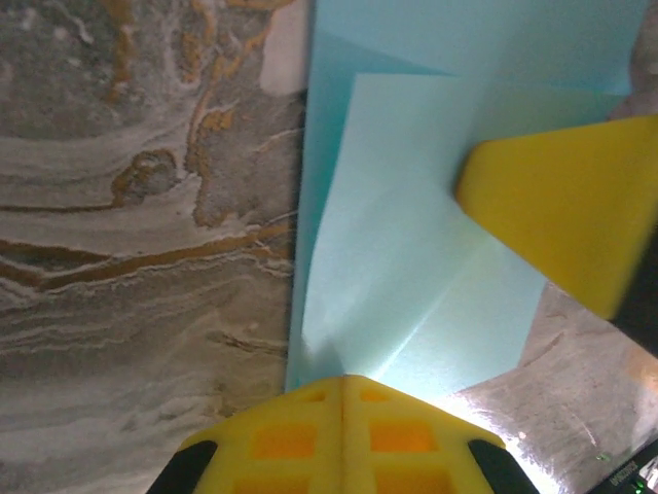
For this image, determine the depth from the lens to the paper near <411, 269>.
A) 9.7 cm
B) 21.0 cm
A) 9.7 cm
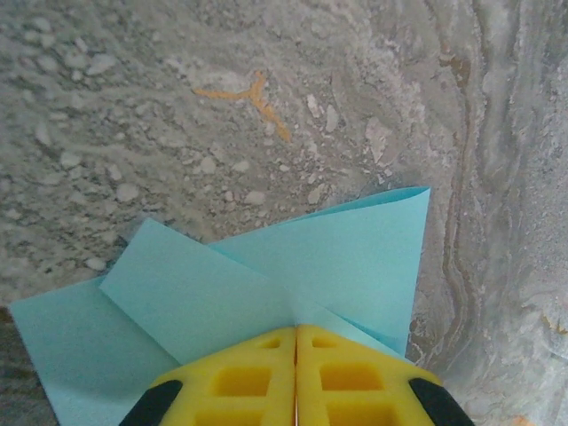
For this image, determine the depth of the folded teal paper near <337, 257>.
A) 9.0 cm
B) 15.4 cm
A) 9.0 cm
